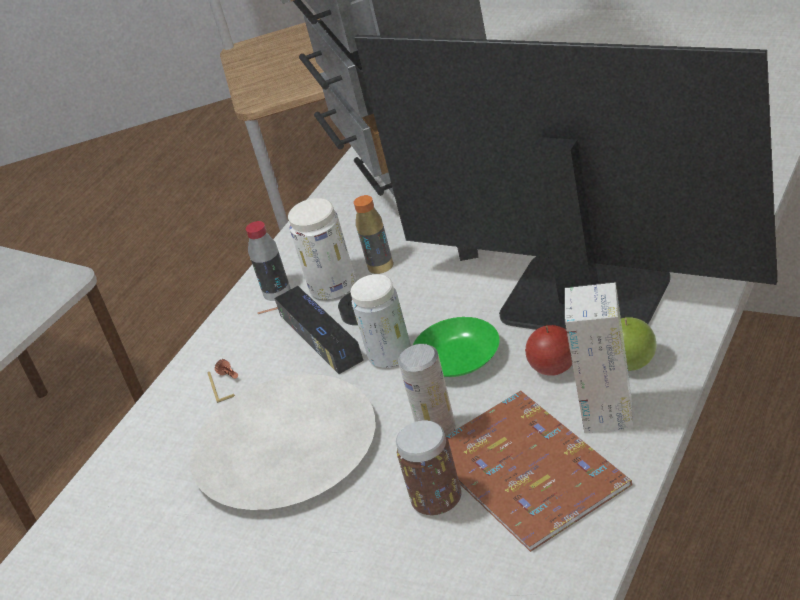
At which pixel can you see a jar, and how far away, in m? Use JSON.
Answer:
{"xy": [428, 468], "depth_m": 1.596}

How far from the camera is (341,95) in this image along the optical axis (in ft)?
6.98

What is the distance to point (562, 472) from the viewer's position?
165.1 centimetres

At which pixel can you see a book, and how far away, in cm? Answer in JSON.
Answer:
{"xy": [531, 470], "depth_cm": 166.5}

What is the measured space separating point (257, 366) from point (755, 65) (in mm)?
844

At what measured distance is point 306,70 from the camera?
335.4cm

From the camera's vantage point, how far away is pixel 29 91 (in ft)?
13.73

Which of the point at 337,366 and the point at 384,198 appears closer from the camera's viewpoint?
the point at 337,366

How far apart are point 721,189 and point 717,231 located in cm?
6.9

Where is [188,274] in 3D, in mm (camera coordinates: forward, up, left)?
(3569, 69, 575)

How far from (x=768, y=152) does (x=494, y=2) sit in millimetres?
1230

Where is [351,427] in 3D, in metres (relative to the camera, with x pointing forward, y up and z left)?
(1.800, -0.175, 0.066)

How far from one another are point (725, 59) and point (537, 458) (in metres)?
0.55

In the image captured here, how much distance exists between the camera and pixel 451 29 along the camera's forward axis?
1.96m

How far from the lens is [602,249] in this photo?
6.075 feet

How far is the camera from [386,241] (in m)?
2.07

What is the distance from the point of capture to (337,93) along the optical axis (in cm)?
213.7

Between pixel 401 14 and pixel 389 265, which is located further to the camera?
pixel 389 265
